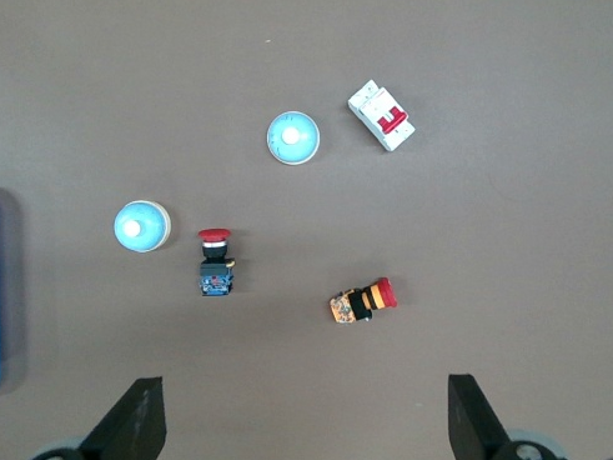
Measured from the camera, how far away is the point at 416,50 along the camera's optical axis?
0.575 meters

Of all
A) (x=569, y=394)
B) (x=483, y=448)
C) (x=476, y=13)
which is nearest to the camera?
(x=483, y=448)

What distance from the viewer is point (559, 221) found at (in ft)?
1.921

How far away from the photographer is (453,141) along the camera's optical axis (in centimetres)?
58.4

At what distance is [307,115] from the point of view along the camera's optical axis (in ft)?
1.941

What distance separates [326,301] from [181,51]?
1.174ft

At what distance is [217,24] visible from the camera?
587mm

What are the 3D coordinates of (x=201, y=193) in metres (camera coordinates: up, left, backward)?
(0.046, 0.130, -0.610)

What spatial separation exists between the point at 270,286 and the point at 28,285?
308mm

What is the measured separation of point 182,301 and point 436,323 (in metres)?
0.322

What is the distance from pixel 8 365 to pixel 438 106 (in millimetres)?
639

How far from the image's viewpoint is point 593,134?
0.571 m

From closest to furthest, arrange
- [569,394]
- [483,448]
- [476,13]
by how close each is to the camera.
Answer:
1. [483,448]
2. [476,13]
3. [569,394]

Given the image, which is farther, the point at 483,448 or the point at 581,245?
the point at 581,245

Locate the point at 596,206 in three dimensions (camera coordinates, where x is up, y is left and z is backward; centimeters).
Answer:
(2.9, -36.4, -58.1)

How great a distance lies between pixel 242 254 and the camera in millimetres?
615

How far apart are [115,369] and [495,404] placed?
0.489 metres

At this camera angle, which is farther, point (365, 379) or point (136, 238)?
point (365, 379)

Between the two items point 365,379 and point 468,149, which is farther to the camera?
point 365,379

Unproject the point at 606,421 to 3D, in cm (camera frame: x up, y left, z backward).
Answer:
(-24.9, -38.8, -60.8)

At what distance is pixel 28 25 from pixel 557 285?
735 millimetres

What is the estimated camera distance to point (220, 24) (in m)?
0.587

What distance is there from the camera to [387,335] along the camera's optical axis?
2.015 feet
